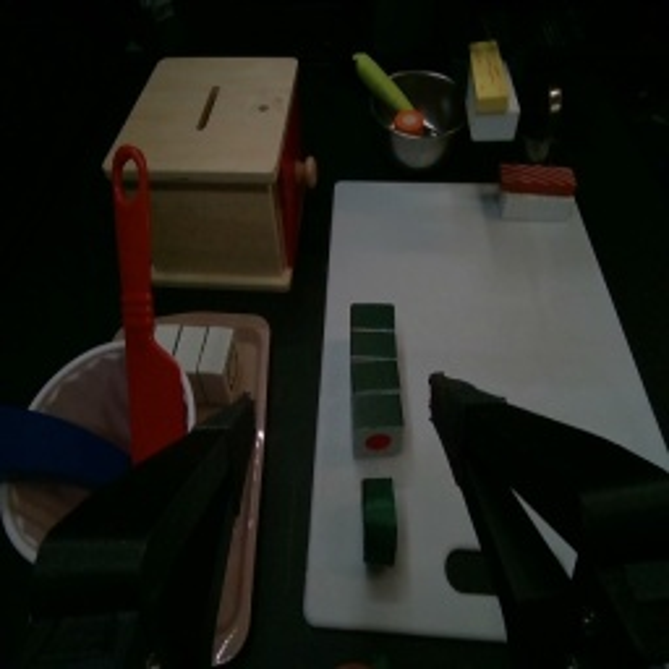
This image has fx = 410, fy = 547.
Distance of pixel (x=205, y=95) from the lens, in millimetres? -> 304 millimetres
Please compute the straight-line distance between the bowl at (x=419, y=121) and pixel (x=547, y=43). Measure in millimetres. -> 211 millimetres
From where this photo was taken, how far away is the bowl at (x=419, y=121), in millimetres? -> 364 millimetres
depth from camera for pixel (x=27, y=448)
Measure in millimetres. -> 166 millimetres
I want to know how far pixel (x=573, y=398) is from the camera. Measure in millimetres. -> 264 millimetres
Of pixel (x=547, y=43) and pixel (x=228, y=644), which one is farther from the camera? -> Pixel (x=547, y=43)
Pixel (x=341, y=181) is less than 160 millimetres from camera, true? Return a boolean. -> False
Compute the depth of pixel (x=560, y=241) in camera coordinates. Measure in millimetres. -> 327 millimetres
